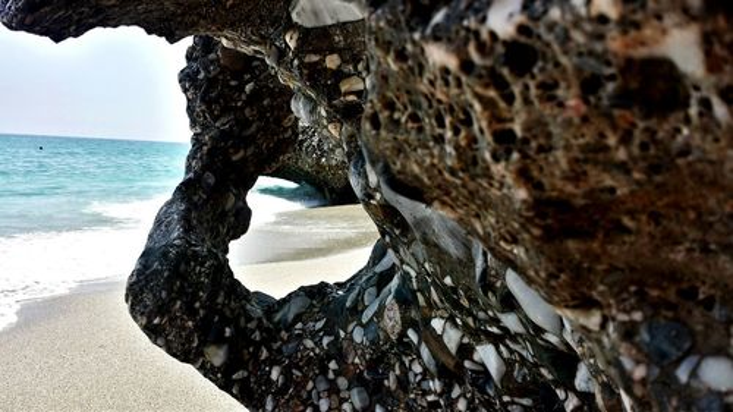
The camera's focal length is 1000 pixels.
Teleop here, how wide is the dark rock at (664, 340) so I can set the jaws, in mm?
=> 47 mm.
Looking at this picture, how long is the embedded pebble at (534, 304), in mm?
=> 90 mm.
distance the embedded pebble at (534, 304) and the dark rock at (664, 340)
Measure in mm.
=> 209 mm.
